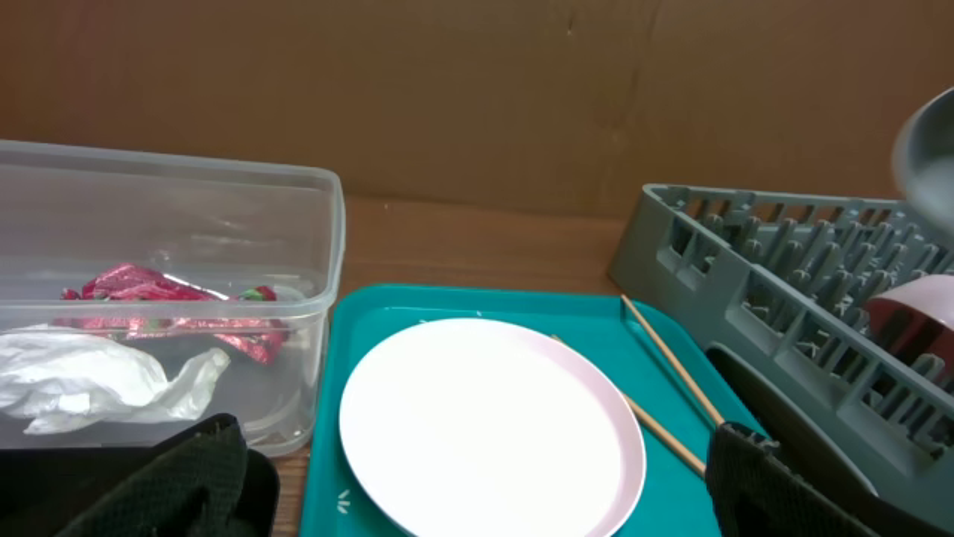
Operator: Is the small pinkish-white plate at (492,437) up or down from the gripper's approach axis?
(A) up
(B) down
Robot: B
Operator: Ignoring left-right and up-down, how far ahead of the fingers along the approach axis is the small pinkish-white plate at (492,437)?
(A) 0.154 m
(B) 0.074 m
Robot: A
